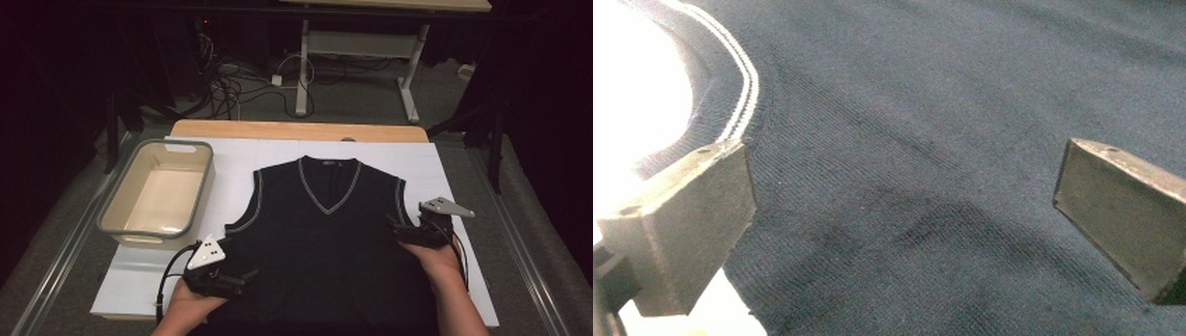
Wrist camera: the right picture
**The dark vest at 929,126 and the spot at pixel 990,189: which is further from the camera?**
dark vest at 929,126

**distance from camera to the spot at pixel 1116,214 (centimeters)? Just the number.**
7

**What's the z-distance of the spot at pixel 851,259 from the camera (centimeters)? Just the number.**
12

